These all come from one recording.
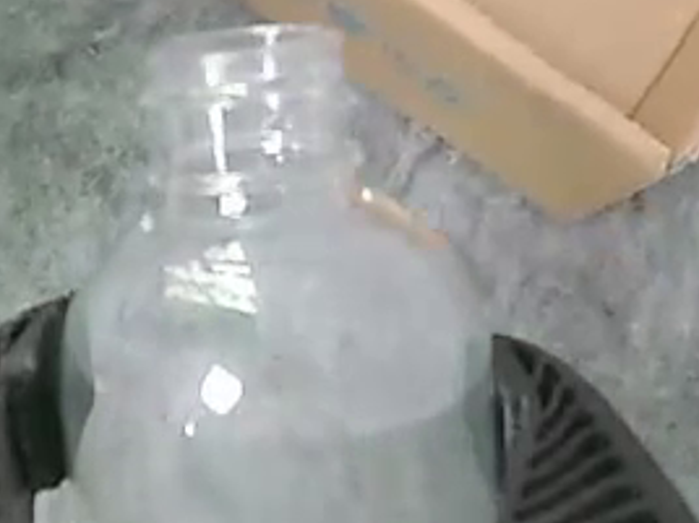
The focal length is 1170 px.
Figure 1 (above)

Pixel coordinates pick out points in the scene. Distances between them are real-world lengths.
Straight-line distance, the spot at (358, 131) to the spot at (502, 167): 3.2 centimetres.
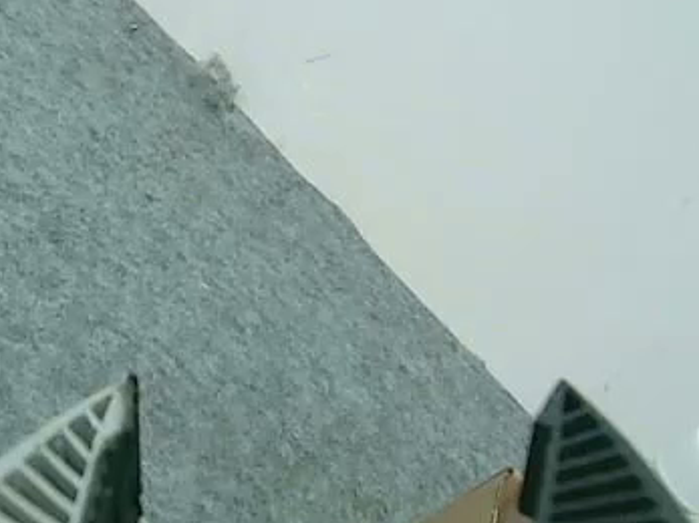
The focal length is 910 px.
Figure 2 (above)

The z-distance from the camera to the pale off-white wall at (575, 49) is 43.9 centimetres.
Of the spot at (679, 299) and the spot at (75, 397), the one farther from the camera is the spot at (679, 299).
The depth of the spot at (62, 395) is 27.2 centimetres.
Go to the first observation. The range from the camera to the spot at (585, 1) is 26.5 centimetres.
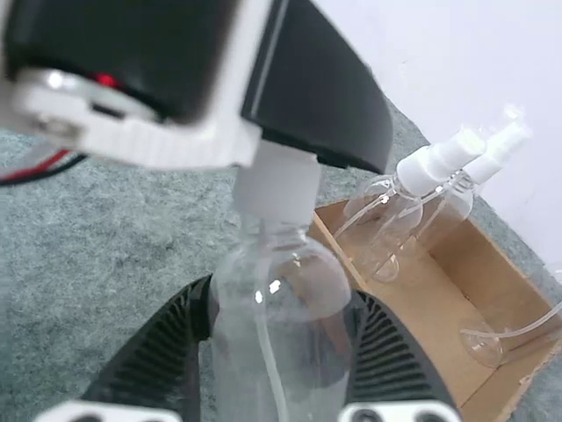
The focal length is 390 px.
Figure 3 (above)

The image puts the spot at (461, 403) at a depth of 28.1 centimetres.
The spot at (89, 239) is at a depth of 23.9 centimetres.
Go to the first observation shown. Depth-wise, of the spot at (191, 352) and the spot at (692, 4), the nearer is the spot at (191, 352).
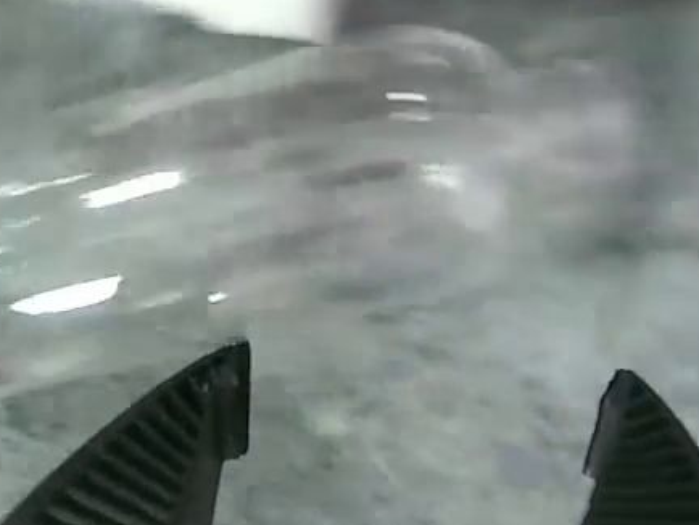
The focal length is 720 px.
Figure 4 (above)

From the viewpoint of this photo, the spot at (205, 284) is 14.6 centimetres away.
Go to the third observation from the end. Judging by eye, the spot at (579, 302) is 47.8 centimetres from the camera.
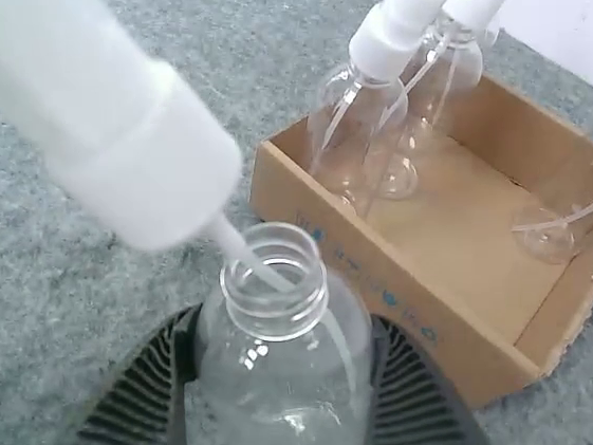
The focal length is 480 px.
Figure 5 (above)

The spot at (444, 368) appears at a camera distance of 21.6 centimetres.
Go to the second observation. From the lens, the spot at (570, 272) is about 47.4 centimetres away.
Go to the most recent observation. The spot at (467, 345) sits 19.3 centimetres from the camera.
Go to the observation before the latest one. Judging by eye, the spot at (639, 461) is 10.2 centimetres from the camera.
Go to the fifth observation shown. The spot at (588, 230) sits 29.5 centimetres from the camera.
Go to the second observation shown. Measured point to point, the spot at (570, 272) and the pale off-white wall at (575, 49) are 11.0 centimetres apart.
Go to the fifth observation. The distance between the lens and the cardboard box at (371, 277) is 21.4 centimetres.
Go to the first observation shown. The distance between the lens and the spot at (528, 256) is 25.0 centimetres.
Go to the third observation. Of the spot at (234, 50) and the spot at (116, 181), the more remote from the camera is the spot at (116, 181).
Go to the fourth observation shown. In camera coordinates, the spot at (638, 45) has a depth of 12.8 centimetres.
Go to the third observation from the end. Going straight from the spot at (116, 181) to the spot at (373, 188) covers 17.4 centimetres.
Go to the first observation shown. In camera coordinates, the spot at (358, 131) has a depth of 24.9 centimetres.
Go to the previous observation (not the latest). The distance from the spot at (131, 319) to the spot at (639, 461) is 9.9 centimetres.
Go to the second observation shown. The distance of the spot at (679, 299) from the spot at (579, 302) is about 4.6 centimetres.
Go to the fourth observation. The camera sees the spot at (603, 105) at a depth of 13.2 centimetres.
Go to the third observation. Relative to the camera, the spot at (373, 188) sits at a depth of 23.8 centimetres.
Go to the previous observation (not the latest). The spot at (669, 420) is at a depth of 11.0 centimetres.
